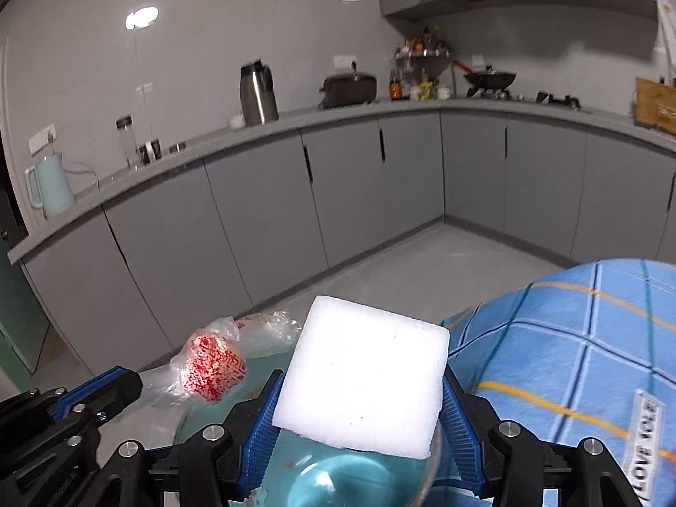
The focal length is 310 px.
Which side should I shove the blue checked cloth seen at (560, 354) from, left or right, so it slides out of the frame across the closer side edge?
left

For a grab at the centre of this view, which way would the grab be too far relative to the blue checked cloth seen at (560, 354), left or right?
left

